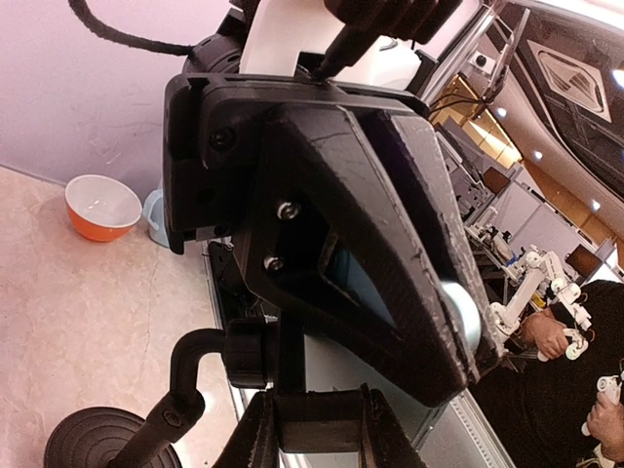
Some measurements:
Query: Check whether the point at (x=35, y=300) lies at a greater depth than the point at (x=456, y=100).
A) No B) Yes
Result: A
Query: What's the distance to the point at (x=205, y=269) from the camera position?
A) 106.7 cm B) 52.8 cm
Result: B
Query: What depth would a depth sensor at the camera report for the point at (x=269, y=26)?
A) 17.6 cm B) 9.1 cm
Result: B
